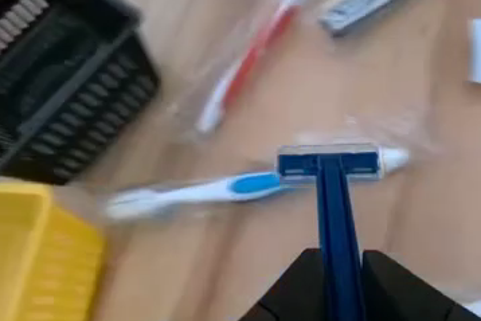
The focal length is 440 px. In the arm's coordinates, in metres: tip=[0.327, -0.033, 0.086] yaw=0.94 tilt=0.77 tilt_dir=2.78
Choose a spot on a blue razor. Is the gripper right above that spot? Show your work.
Blue razor: at (329, 164)
Spot straight below the gripper: (380, 318)
Offset right in the picture ≈ -0.007 m
Offset up in the picture ≈ 0.040 m
Picture right, in the arm's axes = (cos(yaw), sin(yaw)) = (cos(0.94), sin(0.94)) = (0.590, 0.808)
Picture up, in the arm's axes = (-sin(yaw), cos(yaw)) = (-0.808, 0.590)
Move = offset right × picture right + offset up × picture up = -0.007 × (0.590, 0.808) + 0.040 × (-0.808, 0.590) = (-0.036, 0.018) m
Goal = tip + move = (0.327, -0.033) + (-0.036, 0.018) = (0.291, -0.015) m
Length of the move = √((-0.036)² + 0.018²) = 0.040 m
Lined up (within 0.02 m)? 0.040 ≥ 0.02, so no
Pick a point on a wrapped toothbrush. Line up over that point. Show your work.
Wrapped toothbrush: at (207, 194)
Spot straight below the gripper: (380, 318)
Offset right in the picture ≈ -0.083 m
Offset up in the picture ≈ 0.062 m
Picture right, in the arm's axes = (cos(yaw), sin(yaw)) = (cos(0.94), sin(0.94)) = (0.590, 0.808)
Picture up, in the arm's axes = (-sin(yaw), cos(yaw)) = (-0.808, 0.590)
Move = offset right × picture right + offset up × picture up = -0.083 × (0.590, 0.808) + 0.062 × (-0.808, 0.590) = (-0.099, -0.030) m
Goal = tip + move = (0.327, -0.033) + (-0.099, -0.030) = (0.228, -0.063) m
Length of the move = √((-0.099)² + (-0.030)²) = 0.103 m
Lined up before moving (within 0.02 m)? 0.103 ≥ 0.02, so no
